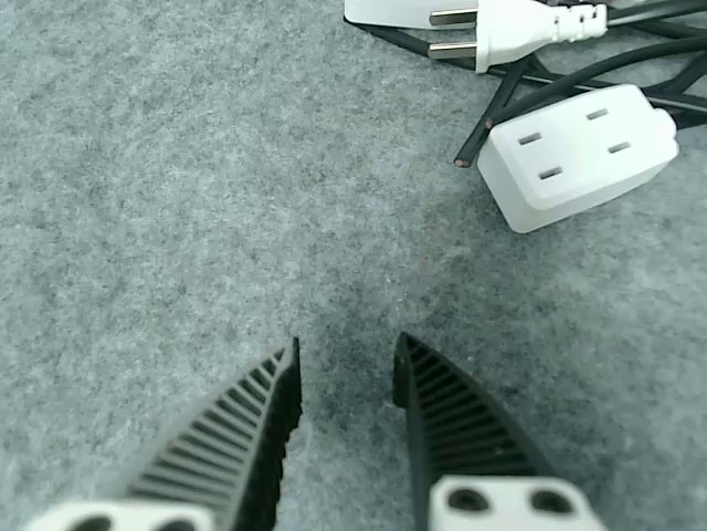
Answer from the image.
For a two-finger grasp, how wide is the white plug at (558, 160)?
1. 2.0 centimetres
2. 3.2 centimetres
2
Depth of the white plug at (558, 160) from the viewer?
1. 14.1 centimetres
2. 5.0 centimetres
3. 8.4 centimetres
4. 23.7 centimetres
1
